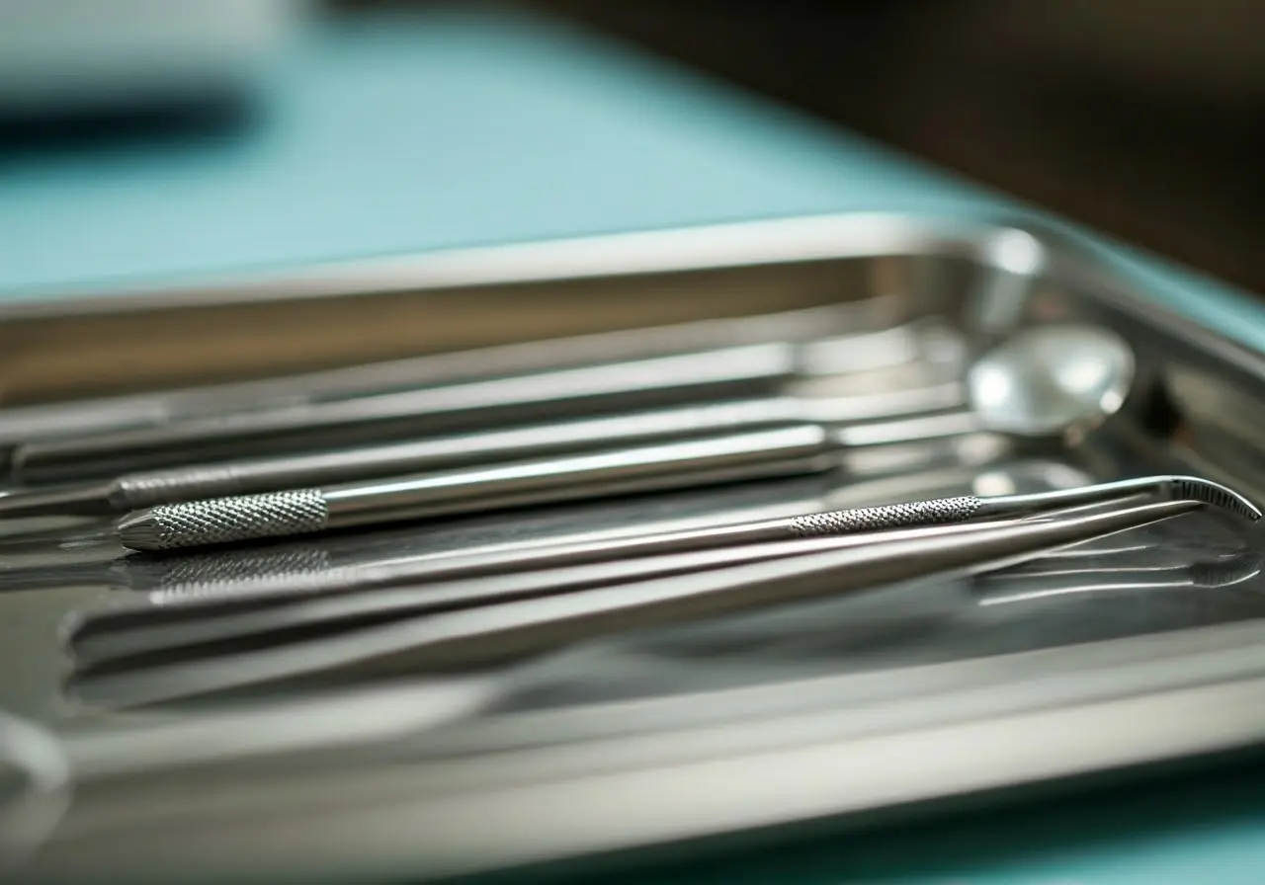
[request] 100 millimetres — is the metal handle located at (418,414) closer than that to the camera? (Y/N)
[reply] N
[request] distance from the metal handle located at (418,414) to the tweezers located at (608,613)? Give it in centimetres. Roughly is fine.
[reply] Roughly 7 centimetres.
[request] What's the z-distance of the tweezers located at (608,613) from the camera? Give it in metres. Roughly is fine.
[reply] I'd say 0.24 metres.
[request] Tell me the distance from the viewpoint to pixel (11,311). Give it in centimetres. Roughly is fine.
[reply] Somewhere near 32 centimetres.
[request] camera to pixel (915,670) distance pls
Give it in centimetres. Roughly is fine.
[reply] Pixel (915,670) sits about 23 centimetres away.
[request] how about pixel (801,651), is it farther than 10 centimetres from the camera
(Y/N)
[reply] Y
